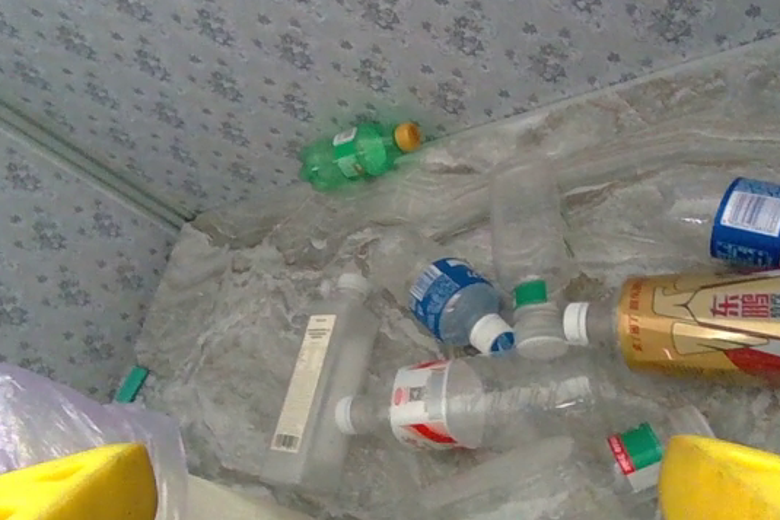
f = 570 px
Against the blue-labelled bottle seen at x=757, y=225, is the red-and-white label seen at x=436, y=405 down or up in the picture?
down
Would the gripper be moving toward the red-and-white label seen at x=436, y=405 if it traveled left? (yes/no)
no
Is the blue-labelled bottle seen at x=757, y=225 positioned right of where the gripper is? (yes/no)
yes
